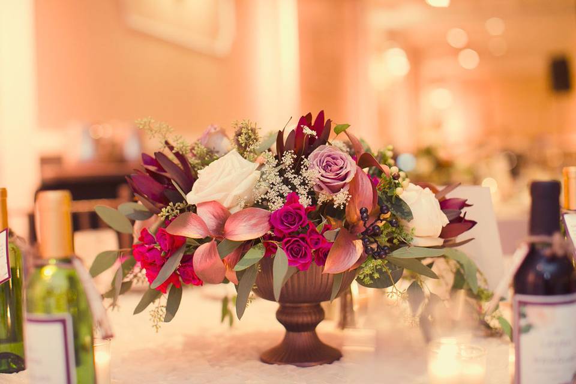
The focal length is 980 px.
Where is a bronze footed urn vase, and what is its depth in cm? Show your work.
Pixel: (300, 314)
Edges: (299, 271), (302, 366)
Apparent span = sqrt((302 - 299)**2 + (366 - 271)**2) = 95 px
Real span ~ 12.0 cm
Distance = focal length * real span / apparent span = 980 * 12.0 / 95 = 123.8 cm
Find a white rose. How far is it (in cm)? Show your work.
Pixel: (225, 182)
Edges: (186, 197), (259, 171)
Apparent span = sqrt((259 - 186)**2 + (197 - 171)**2) = 77 px
Real span ~ 9.1 cm
Distance = focal length * real span / apparent span = 980 * 9.1 / 77 = 115.8 cm
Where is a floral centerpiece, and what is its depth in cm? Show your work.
Pixel: (280, 225)
Edges: (97, 210), (469, 228)
Apparent span = sqrt((469 - 97)**2 + (228 - 210)**2) = 372 px
Real span ~ 44.3 cm
Distance = focal length * real span / apparent span = 980 * 44.3 / 372 = 116.7 cm
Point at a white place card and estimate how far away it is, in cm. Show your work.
Pixel: (482, 233)
Edges: (470, 185), (494, 288)
Apparent span = sqrt((494 - 470)**2 + (288 - 185)**2) = 106 px
Real span ~ 14.5 cm
Distance = focal length * real span / apparent span = 980 * 14.5 / 106 = 134.1 cm
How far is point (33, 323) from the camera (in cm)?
99.7
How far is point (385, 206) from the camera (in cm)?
113.8
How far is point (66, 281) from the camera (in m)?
1.006
